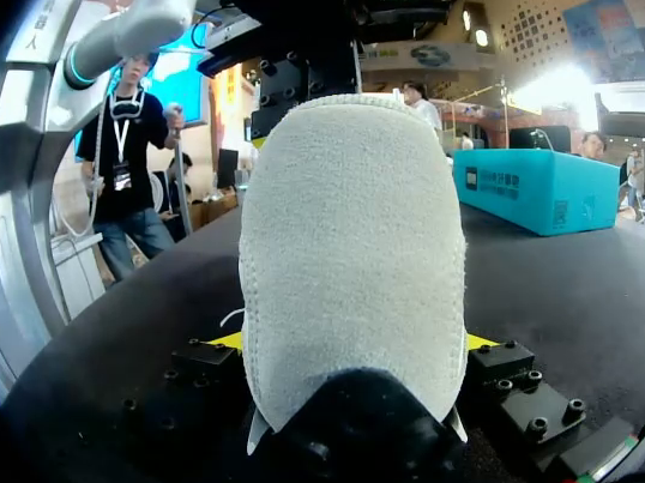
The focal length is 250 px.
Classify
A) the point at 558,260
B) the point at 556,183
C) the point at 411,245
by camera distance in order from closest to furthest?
1. the point at 411,245
2. the point at 558,260
3. the point at 556,183

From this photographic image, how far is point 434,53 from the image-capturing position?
4531 mm

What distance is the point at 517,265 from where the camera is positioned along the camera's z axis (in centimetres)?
22.4

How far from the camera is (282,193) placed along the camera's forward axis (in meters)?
0.06

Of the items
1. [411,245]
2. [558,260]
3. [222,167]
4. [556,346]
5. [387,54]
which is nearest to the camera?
[411,245]

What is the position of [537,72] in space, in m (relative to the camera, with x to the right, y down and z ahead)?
(4.680, -3.878, 3.090)

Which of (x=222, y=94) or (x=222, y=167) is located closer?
(x=222, y=167)

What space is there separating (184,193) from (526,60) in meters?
6.88

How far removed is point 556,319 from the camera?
0.411ft

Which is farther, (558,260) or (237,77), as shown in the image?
(237,77)

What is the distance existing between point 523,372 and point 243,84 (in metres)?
5.76

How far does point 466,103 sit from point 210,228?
6.70 meters

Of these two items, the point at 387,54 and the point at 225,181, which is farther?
the point at 387,54

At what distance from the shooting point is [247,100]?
4.56 m

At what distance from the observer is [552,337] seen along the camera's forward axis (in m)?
0.11

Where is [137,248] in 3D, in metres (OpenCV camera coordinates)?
(-0.837, 0.035, 0.909)

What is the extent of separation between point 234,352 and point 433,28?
745.6cm

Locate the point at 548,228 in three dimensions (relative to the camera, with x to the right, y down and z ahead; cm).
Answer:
(35.7, -2.0, 28.2)

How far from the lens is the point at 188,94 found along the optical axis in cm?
109.7

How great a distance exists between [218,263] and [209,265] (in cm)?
1.4

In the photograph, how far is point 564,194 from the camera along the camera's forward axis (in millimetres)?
260

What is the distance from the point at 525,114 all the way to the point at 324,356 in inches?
262.60

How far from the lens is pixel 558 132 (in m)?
3.24
